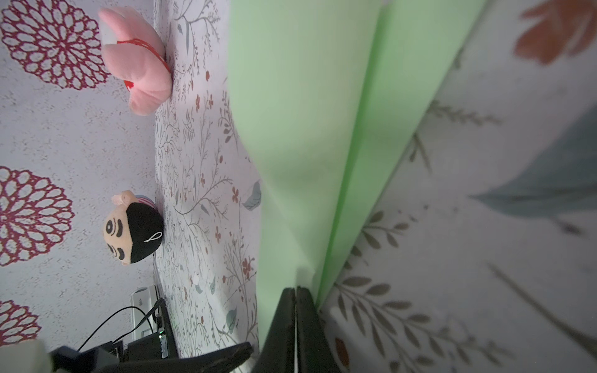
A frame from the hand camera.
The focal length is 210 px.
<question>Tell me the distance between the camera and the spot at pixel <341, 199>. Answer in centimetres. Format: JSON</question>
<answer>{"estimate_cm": 7.9}</answer>
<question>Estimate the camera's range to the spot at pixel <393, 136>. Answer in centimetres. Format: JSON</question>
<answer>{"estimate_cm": 6.4}</answer>
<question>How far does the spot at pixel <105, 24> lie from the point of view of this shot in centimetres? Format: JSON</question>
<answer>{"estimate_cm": 30.4}</answer>
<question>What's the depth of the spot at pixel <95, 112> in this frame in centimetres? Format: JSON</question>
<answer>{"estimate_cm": 50.6}</answer>
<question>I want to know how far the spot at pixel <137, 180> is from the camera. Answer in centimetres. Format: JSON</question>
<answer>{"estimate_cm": 58.2}</answer>
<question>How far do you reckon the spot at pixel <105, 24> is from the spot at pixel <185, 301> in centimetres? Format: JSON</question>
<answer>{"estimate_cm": 39.7}</answer>
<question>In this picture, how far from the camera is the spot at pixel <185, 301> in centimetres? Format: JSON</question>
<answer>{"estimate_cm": 30.5}</answer>
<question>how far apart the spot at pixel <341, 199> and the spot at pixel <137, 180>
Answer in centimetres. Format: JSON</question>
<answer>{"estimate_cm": 68.2}</answer>
